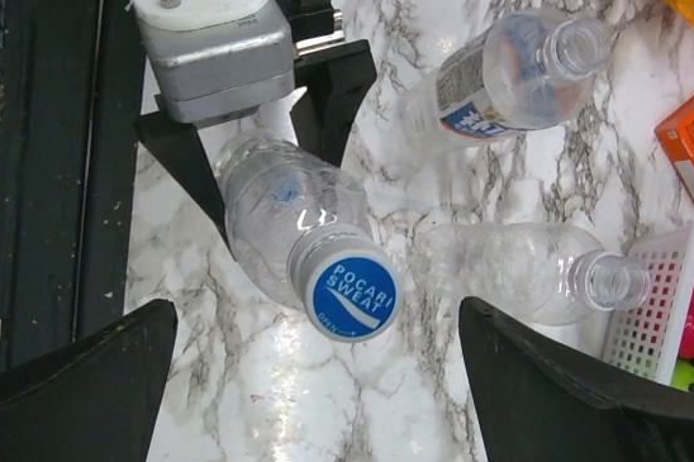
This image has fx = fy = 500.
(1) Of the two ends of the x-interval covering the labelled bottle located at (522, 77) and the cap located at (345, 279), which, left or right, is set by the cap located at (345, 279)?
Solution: left
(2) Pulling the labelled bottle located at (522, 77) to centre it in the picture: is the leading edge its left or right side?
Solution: left
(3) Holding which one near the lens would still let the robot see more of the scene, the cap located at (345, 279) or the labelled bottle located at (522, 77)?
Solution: the cap
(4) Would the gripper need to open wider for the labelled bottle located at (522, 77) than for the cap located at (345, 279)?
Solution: yes
